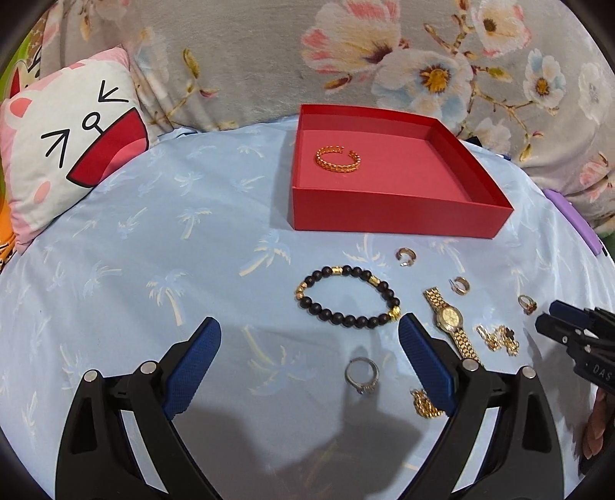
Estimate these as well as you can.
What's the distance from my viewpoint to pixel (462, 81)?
31.0 centimeters
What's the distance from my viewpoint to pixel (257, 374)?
12.2 centimeters
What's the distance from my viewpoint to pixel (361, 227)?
21.2 centimeters
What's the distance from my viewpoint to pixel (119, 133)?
28.4 centimeters
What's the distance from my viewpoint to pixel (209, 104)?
39.1 centimeters
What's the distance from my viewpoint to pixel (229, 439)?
9.1 centimeters
